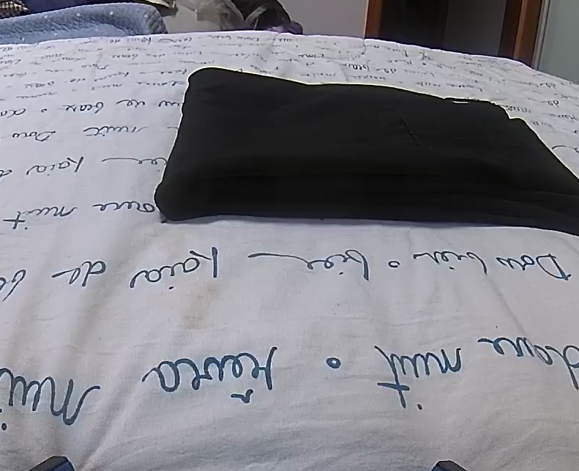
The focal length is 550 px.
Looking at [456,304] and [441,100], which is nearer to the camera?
[456,304]

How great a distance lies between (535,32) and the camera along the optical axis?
157.6 centimetres

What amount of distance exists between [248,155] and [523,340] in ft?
0.496

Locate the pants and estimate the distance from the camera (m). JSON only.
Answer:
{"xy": [383, 154], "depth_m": 0.276}

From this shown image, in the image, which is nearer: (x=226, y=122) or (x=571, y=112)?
(x=226, y=122)

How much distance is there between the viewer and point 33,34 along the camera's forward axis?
1173mm

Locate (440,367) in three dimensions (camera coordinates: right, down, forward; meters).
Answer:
(0.051, 0.043, 0.175)

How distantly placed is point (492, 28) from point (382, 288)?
12.731 ft

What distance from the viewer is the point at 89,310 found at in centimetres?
18.2

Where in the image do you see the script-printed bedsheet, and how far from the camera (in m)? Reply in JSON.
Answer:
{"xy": [192, 316], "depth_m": 0.182}

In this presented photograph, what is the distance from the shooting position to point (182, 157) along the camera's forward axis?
272mm

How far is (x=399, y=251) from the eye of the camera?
0.801 ft

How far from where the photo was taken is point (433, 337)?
0.619ft

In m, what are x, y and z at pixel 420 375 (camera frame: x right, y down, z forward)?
(0.043, 0.044, 0.171)

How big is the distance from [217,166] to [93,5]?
1.195 metres

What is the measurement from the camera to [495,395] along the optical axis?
0.544 feet

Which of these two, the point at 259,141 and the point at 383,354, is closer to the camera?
the point at 383,354

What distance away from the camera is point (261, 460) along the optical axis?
5.43 inches

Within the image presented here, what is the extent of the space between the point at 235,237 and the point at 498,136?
0.212 metres
